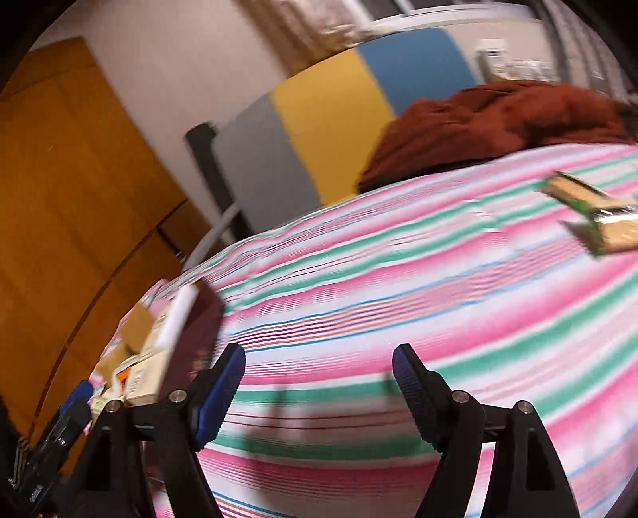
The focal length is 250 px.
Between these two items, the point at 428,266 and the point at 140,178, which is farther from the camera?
the point at 140,178

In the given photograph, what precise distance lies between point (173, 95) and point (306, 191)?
3.401 feet

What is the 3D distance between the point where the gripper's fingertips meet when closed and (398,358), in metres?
0.042

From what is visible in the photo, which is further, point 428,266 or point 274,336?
point 274,336

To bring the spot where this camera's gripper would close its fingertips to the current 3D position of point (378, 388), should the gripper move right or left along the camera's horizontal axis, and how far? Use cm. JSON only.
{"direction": "right", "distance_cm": 4.0}

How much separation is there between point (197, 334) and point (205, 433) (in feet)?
0.710

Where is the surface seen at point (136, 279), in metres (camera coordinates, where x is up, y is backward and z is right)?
(-0.001, -0.947, -0.873)

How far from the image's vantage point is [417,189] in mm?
311

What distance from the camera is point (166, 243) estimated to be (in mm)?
1157

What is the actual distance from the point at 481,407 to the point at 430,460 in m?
0.070

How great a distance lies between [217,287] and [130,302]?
85.7cm

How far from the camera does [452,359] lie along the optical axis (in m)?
0.139

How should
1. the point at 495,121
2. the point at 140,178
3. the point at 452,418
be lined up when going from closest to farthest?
the point at 452,418, the point at 495,121, the point at 140,178

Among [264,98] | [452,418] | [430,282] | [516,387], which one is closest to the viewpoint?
[452,418]

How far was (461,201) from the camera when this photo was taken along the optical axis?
248 millimetres

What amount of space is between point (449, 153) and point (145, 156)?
1582 millimetres

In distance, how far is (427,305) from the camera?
18.1 cm

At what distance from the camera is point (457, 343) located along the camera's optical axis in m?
0.145

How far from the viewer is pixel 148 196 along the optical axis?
1.085 m

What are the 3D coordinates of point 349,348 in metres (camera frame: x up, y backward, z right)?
(-0.055, -0.188, 0.025)

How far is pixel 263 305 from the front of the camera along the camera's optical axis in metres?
0.288

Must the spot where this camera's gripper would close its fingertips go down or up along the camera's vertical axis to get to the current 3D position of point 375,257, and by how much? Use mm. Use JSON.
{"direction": "up", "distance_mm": 60}

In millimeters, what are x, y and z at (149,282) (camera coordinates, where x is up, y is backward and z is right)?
(-13, -1013, -840)

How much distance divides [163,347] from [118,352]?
0.618 feet

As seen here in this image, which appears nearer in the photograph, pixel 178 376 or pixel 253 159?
pixel 178 376

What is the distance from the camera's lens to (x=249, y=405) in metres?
0.186

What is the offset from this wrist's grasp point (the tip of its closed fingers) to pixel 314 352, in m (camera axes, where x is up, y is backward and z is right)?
(-0.025, -0.072, -0.004)
